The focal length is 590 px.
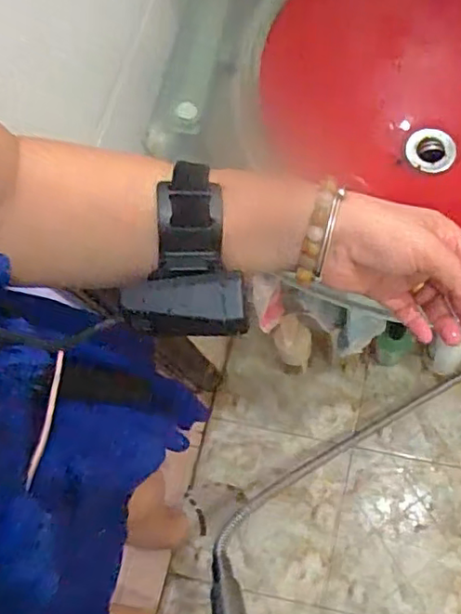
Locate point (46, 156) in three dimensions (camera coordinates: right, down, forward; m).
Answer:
(-0.100, -0.084, 0.351)

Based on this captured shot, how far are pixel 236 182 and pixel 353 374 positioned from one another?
0.96 meters

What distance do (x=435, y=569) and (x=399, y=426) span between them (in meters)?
0.28

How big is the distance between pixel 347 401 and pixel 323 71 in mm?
693

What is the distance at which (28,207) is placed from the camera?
34.7cm

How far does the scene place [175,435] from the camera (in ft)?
2.25

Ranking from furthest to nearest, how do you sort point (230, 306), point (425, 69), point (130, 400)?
1. point (425, 69)
2. point (130, 400)
3. point (230, 306)

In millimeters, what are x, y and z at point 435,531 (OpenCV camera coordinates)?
(404, 446, 1112)

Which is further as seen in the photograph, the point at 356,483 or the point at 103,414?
the point at 356,483

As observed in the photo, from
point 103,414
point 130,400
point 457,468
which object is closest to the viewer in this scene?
point 103,414

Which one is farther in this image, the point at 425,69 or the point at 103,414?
the point at 425,69

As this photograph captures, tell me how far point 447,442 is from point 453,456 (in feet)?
0.10

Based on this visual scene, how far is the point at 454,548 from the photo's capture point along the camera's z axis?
3.579 ft

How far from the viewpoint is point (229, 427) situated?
4.089 feet

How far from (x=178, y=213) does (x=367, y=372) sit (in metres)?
0.98

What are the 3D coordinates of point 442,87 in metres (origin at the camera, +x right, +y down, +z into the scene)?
(0.264, -0.273, 0.703)

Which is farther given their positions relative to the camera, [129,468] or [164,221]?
[129,468]

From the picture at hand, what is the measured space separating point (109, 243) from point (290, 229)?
0.10m

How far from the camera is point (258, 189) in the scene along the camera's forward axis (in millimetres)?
348

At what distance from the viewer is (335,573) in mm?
1122

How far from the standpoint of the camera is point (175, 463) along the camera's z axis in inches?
48.31

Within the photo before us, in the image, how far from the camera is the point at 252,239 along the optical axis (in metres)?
0.35

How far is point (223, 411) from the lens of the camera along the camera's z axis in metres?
1.26
